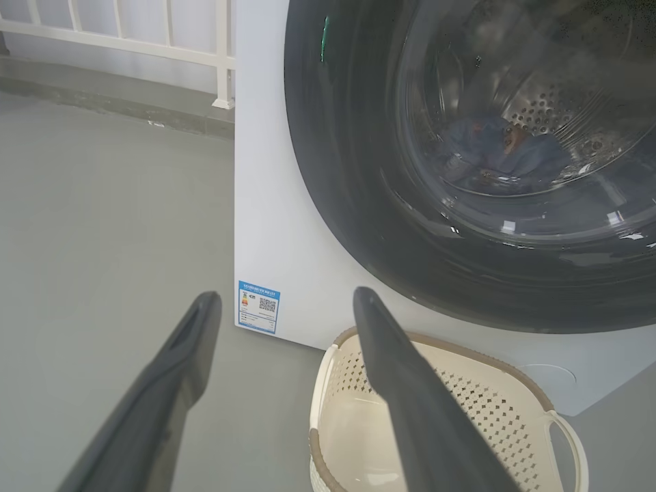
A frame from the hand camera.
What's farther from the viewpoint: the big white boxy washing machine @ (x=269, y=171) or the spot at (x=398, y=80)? the big white boxy washing machine @ (x=269, y=171)
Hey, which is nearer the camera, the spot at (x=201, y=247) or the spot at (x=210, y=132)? the spot at (x=201, y=247)
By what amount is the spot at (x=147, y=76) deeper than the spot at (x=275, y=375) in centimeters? approximately 54.9 centimeters
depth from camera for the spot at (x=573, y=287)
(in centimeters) approximately 34.6 centimeters
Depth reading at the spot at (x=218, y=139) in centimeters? approximately 106.3 centimeters
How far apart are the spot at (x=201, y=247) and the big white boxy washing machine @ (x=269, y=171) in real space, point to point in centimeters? approximately 41.2 centimeters
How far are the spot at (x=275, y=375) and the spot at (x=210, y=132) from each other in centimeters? approximately 83.3 centimeters
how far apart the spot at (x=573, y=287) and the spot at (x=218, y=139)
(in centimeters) approximately 101.4 centimeters
